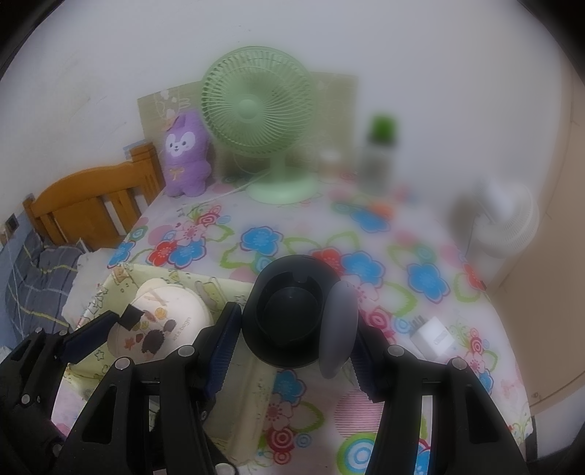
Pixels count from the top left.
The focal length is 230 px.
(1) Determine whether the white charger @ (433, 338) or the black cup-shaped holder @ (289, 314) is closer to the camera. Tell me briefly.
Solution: The black cup-shaped holder is closer to the camera.
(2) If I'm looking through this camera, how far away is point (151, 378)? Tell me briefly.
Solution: Somewhere near 6.1 cm.
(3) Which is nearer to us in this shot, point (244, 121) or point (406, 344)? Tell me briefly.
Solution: Pretty sure it's point (406, 344).
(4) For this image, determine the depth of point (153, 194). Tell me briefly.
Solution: Roughly 57.3 cm.
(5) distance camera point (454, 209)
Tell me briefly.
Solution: Estimated at 68.4 cm.
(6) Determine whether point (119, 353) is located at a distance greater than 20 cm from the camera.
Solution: no
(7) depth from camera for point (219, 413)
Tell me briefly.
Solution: It's about 17.8 cm away.
